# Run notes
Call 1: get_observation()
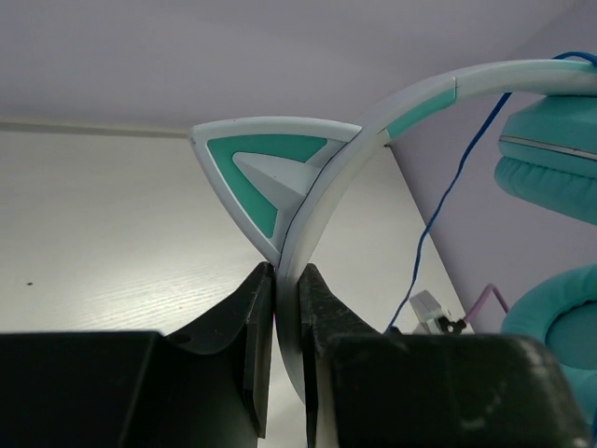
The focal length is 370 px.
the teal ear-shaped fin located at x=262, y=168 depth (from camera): 112 mm
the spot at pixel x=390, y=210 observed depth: 876 mm
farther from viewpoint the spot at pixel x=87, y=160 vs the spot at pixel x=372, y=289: the spot at pixel x=372, y=289
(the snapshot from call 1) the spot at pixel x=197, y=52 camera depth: 494 mm
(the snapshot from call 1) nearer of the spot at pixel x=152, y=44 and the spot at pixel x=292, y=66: the spot at pixel x=152, y=44
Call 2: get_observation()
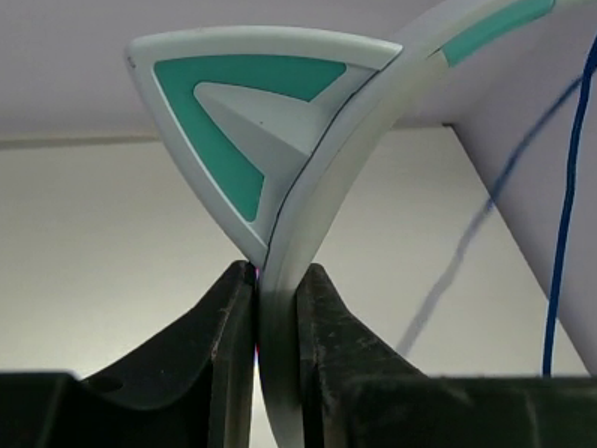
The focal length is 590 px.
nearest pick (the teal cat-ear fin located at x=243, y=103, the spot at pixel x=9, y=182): the teal cat-ear fin located at x=243, y=103
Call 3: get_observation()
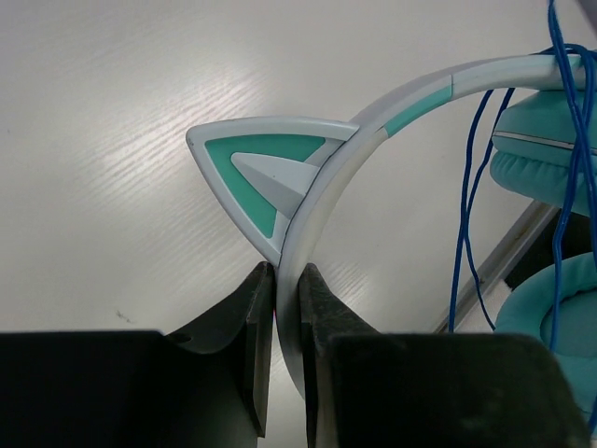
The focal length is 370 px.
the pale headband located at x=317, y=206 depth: 116 mm
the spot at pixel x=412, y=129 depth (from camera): 360 mm
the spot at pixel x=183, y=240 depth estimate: 268 mm
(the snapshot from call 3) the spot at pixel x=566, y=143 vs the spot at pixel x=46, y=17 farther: the spot at pixel x=46, y=17
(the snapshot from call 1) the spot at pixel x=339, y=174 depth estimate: 112 mm
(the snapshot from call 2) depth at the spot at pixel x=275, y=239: 121 mm
